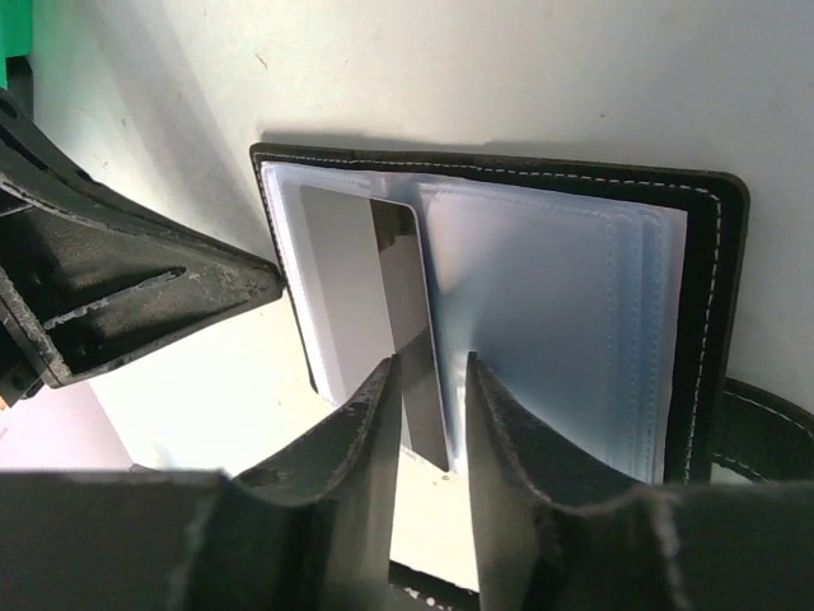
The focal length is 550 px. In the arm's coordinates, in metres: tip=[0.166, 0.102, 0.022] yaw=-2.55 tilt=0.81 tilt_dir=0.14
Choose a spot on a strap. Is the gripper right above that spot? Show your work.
Strap: pixel (772, 442)
Going straight down, the gripper lands at: (448, 357)
Error right in the picture ≈ 0.078 m
Error up in the picture ≈ 0.019 m, ignoring height (the point only appears below the landing spot because of the viewpoint)
Picture right, in the arm's axes = (cos(yaw), sin(yaw)) = (cos(-2.55), sin(-2.55)) = (-0.830, -0.558)
Picture up, in the arm's axes = (-sin(yaw), cos(yaw)) = (0.558, -0.830)
Move = error right * picture right + error up * picture up = 0.078 * (-0.830, -0.558) + 0.019 * (0.558, -0.830) = (-0.054, -0.059) m
Target = tip + move = (0.166, 0.102) + (-0.054, -0.059) = (0.112, 0.043) m
Distance to move = sqrt((-0.054)^2 + (-0.059)^2) = 0.080 m
Lined up (within 0.02 m)? 0.080 >= 0.02, so no
